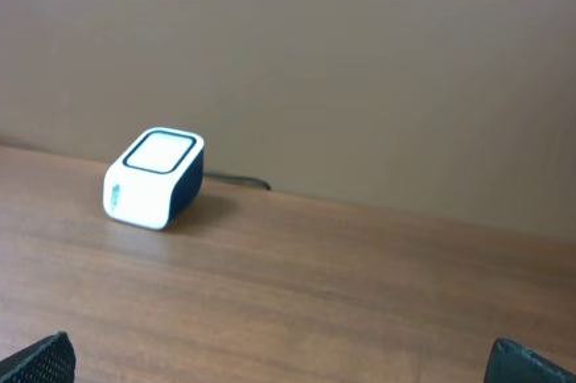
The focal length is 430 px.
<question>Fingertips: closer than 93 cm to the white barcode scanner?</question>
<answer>Yes</answer>
